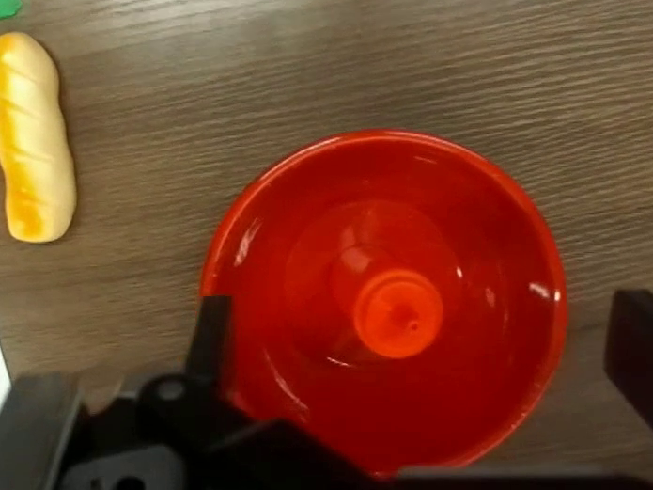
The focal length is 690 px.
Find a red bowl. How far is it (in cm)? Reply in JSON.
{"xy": [494, 234], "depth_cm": 32.4}
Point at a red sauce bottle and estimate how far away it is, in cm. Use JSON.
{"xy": [396, 314], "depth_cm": 27.3}
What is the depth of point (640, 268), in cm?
35.4
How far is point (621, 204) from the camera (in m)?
0.347
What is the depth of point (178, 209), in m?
0.350
